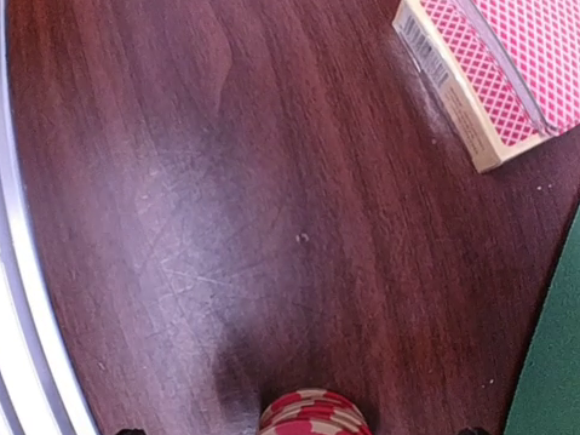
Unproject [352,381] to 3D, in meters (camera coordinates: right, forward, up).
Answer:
(0.022, 0.132, -0.056)

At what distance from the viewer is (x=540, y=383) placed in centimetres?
12.5

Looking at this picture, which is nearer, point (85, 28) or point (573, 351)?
point (573, 351)

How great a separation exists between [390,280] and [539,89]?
0.08m

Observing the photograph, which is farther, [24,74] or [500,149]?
[24,74]

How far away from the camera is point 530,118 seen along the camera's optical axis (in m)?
0.11

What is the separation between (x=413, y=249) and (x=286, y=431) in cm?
7.2

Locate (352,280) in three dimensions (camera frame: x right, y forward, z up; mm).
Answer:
(21, 134, -21)

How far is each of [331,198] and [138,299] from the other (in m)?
0.08

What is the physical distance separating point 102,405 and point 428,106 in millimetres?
165

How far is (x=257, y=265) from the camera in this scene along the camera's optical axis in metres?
0.14

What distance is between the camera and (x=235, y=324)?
13.5 cm

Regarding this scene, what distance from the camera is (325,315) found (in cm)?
13.4

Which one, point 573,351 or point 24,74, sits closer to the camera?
point 573,351

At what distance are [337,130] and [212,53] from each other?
55 millimetres

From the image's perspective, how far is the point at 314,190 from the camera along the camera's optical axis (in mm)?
137

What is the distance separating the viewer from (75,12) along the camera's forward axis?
0.488ft

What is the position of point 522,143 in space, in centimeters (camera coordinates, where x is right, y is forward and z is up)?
(7.3, 11.5, 2.4)

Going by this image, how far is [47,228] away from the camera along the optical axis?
142 mm

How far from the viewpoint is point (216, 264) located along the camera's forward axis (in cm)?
13.7

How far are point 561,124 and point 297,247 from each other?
9.2 centimetres
